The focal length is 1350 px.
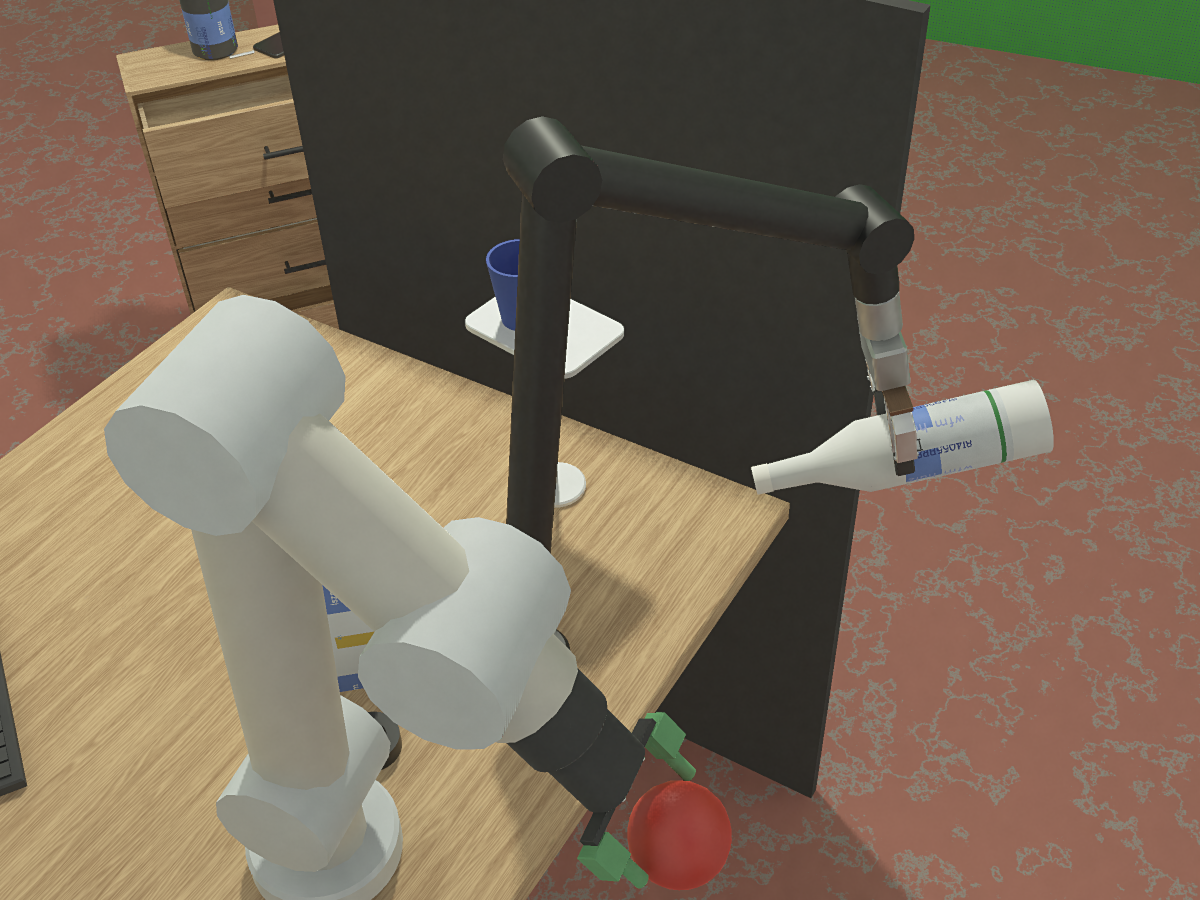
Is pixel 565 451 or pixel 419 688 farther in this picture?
pixel 565 451

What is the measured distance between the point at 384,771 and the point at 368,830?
3.65 inches

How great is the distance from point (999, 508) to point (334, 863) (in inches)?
75.58

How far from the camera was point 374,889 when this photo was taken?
1.206 m

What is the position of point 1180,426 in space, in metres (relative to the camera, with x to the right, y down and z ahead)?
(1.266, -0.051, 2.947)

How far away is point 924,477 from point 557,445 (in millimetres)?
425

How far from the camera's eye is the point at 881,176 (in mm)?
1478

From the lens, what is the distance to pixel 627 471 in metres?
1.610

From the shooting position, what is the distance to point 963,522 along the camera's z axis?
275.4cm

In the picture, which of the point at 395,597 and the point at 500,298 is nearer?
the point at 395,597

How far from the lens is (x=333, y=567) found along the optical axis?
860 mm

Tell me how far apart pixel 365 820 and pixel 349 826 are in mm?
40

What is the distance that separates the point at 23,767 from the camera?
132.4 cm

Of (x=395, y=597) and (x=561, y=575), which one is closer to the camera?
(x=395, y=597)

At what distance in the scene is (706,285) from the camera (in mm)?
1710

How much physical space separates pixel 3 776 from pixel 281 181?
144.9cm

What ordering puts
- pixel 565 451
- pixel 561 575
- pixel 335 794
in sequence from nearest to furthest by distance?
pixel 561 575 < pixel 335 794 < pixel 565 451

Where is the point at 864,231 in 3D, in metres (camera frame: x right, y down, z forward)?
(0.229, -0.189, 1.171)

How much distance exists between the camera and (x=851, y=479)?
1.387 metres

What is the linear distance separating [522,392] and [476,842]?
433 mm

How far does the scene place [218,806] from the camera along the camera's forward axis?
1.132 meters

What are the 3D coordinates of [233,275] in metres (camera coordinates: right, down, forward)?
(-0.742, -0.353, 2.736)

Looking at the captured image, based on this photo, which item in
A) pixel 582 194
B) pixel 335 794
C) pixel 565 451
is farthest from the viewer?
pixel 565 451
